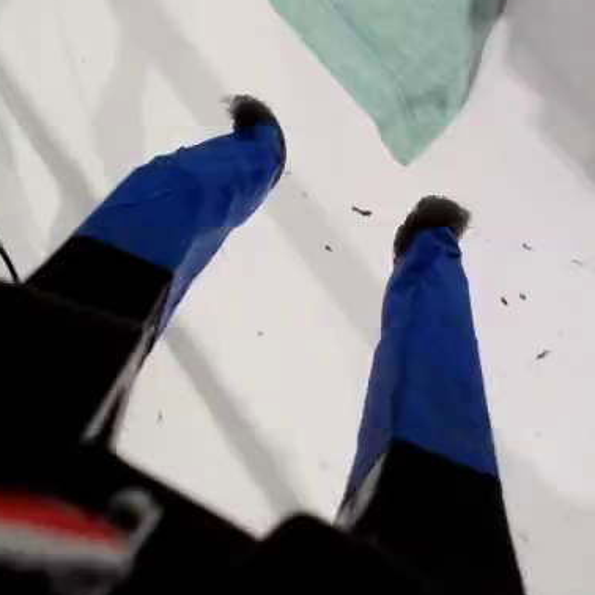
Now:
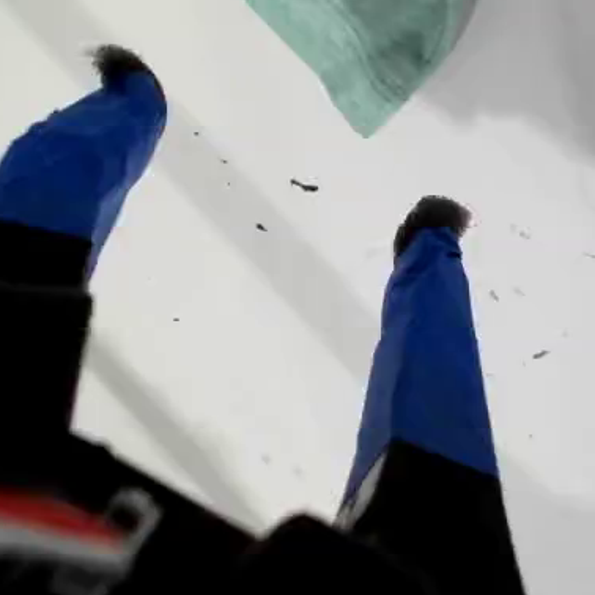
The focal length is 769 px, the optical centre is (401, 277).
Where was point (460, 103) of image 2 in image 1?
[477, 137]
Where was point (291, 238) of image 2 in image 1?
[351, 257]
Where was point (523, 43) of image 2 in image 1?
[521, 89]
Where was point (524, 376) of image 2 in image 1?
[530, 377]
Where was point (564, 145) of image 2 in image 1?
[553, 168]
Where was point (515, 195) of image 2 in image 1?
[519, 212]
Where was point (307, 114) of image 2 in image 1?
[366, 151]
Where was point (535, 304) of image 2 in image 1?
[538, 307]
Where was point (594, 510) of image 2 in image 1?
out of view
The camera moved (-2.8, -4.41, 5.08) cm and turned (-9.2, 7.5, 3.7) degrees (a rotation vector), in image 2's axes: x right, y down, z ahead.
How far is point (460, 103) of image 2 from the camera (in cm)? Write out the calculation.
Match in image 1: (477, 137)
Lens distortion: small
Without the rotation = (477, 137) rotated by (9.2, -7.5, -3.7) degrees = (363, 4)
Disparity in y = 4 - 103 = -99 px
Pixels from centre = 4 - 277 = -273 px
Depth = (focal length × move down - pixels from centre × move ahead) / disparity = (769 × (-4.41) - (-273) × 5.08) / (-99) = (-3391.29 - (-1386.84)) / (-99) = -2004.45 / (-99) = 20.2 cm
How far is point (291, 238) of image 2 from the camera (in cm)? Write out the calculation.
Match in image 1: (351, 257)
Lens distortion: small
Without the rotation = (351, 257) rotated by (9.2, -7.5, -3.7) degrees = (241, 137)
Disparity in y = 137 - 238 = -101 px
Pixels from centre = 137 - 277 = -140 px
Depth = (focal length × move down - pixels from centre × move ahead) / disparity = (769 × (-4.41) - (-140) × 5.08) / (-101) = (-3391.29 - (-711.2)) / (-101) = -2680.09 / (-101) = 26.5 cm
